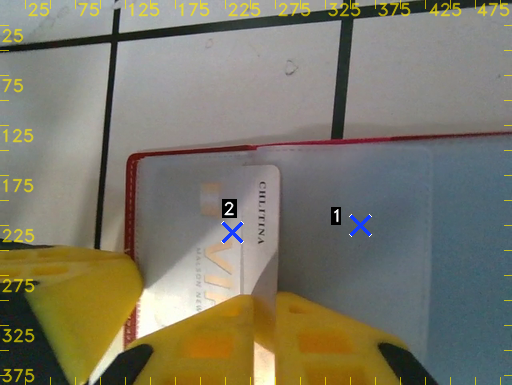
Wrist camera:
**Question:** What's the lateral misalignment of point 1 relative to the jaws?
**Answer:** Lining my fingers up with point 1 takes a sideways move of 3.1 cm right.

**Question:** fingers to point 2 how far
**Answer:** From the end effector fingertips to point 2 it is 2.8 cm.

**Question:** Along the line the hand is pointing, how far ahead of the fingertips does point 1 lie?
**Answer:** To be level with point 1, the gripper must still advance 1.6 cm.

